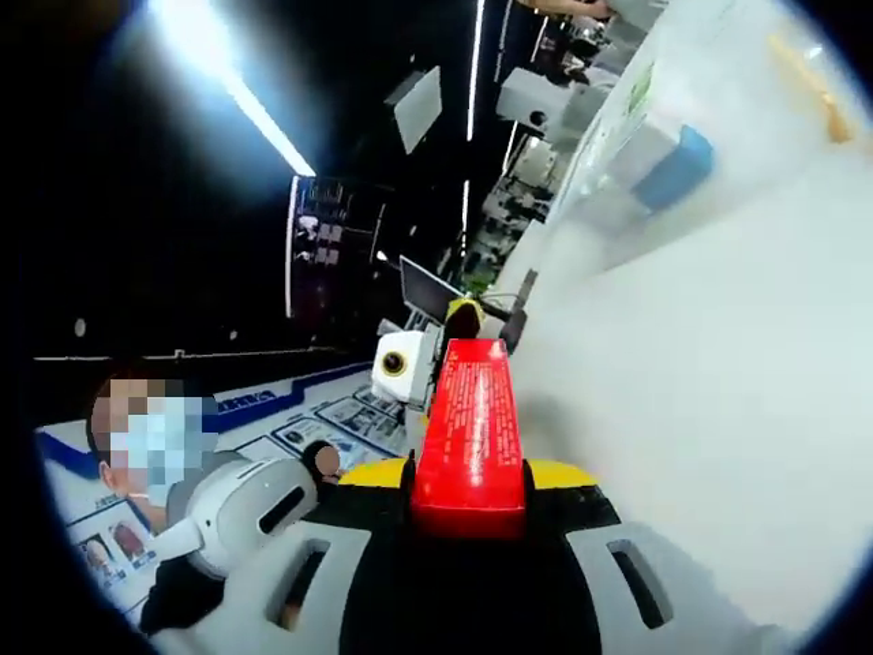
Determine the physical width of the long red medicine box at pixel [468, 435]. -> 0.040 m
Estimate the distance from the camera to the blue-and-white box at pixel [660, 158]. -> 0.140 m
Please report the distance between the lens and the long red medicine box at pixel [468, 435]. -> 0.116 m
